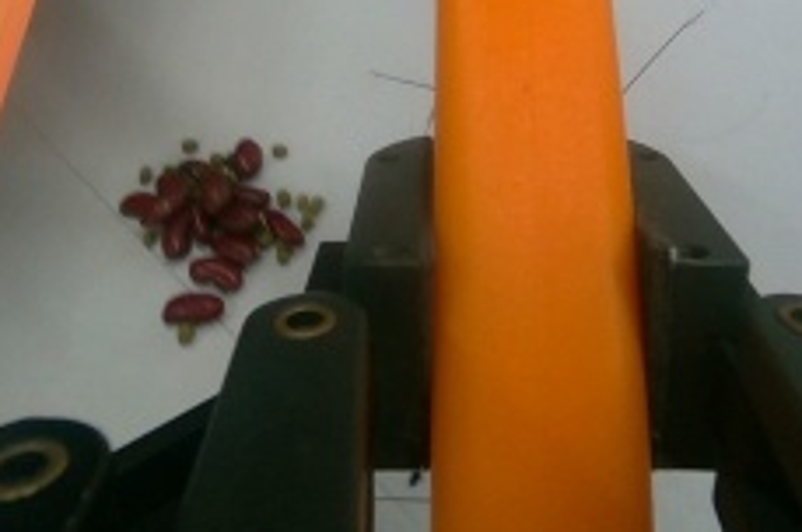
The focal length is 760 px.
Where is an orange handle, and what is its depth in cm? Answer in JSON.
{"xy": [541, 376], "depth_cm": 7.8}
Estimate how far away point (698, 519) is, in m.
0.180
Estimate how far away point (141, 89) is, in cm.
25.6
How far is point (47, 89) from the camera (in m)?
0.256
